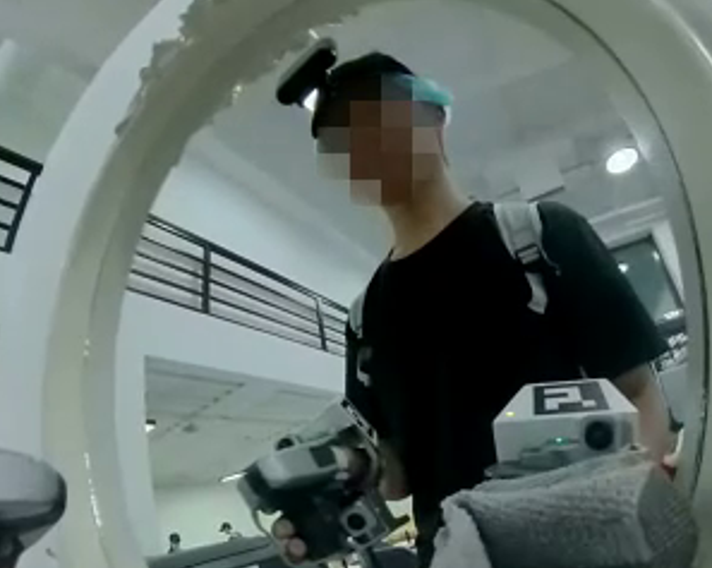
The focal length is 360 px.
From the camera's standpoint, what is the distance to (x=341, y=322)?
193.63 inches

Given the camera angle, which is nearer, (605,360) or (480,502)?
(480,502)

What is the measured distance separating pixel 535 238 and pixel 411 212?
0.199 m

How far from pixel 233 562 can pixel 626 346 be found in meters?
0.905

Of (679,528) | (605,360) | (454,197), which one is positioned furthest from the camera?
(454,197)

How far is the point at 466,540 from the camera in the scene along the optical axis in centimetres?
7.3

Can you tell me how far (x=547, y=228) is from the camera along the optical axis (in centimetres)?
47.7

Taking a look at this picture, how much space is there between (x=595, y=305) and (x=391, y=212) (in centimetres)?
34.8

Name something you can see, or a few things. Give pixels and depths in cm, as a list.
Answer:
- cloth (559,518): 6.5 cm

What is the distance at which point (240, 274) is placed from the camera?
3831mm

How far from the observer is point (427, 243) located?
569 millimetres

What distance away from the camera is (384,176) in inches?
22.89

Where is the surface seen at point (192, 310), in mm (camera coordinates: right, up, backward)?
(-1346, -163, -3135)

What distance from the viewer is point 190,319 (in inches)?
121.29

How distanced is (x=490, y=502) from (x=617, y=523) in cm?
3.5

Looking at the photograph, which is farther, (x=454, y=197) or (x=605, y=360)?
(x=454, y=197)

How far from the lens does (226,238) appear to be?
151.57 inches

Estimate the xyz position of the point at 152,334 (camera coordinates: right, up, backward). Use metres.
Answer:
(-1.515, -0.287, -2.738)
